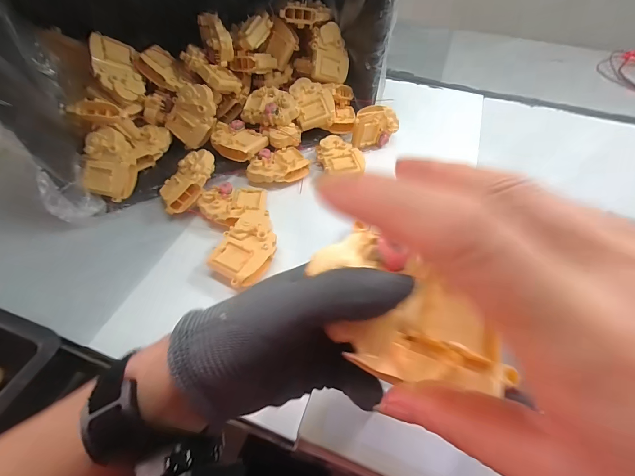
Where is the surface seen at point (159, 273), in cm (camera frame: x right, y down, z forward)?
(-21.5, 4.8, 43.5)

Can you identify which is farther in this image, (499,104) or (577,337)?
(499,104)

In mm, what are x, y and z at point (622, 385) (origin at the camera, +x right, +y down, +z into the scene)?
(61, 30, 64)

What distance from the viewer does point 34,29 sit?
1.404 feet

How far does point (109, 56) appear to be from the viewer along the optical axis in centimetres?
47.4

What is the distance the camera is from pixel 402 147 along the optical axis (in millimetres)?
622

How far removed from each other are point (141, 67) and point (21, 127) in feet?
0.672

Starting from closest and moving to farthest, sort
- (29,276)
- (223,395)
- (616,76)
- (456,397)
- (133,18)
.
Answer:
1. (456,397)
2. (223,395)
3. (29,276)
4. (133,18)
5. (616,76)

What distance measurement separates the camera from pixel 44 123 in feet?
1.348

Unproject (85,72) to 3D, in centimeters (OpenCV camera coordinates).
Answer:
(-37.1, -26.6, 51.2)

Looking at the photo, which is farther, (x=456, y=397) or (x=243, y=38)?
(x=243, y=38)

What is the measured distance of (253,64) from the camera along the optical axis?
545mm

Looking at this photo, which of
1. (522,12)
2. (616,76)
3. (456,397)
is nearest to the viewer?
(456,397)

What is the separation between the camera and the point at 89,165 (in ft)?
1.478

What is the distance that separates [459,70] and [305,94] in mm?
492

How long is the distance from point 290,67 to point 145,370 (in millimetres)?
599

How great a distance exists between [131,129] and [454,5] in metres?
1.427

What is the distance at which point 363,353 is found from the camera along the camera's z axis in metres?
0.146

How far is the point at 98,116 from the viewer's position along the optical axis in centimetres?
44.9

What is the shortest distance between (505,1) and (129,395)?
5.657ft

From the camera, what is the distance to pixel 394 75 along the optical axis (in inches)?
31.15

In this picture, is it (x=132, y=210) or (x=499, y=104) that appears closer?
(x=132, y=210)

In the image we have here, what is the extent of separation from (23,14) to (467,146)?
72.0 centimetres
